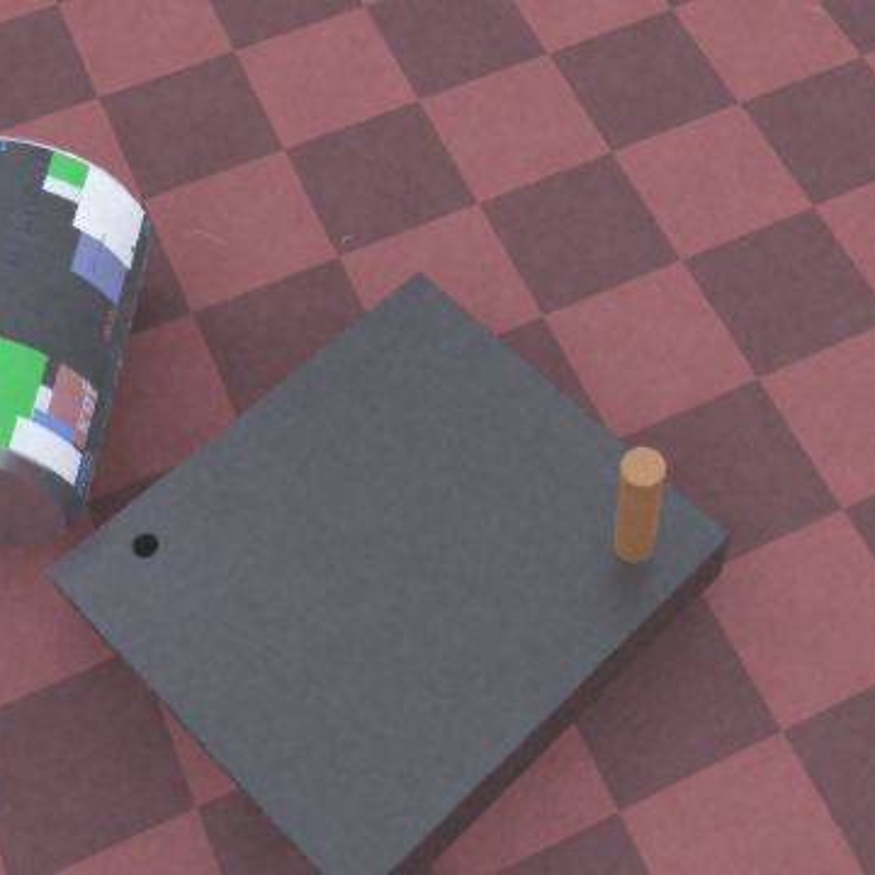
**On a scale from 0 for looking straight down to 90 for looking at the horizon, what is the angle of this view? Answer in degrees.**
about 29°

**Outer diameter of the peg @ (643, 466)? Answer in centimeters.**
about 1.2cm

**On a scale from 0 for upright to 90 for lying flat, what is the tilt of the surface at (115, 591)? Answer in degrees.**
about 90°

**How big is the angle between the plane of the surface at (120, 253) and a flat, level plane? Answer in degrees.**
about 74°

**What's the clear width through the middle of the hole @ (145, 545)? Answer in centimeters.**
about 0.8cm

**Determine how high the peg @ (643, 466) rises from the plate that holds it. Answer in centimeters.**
about 5.0cm

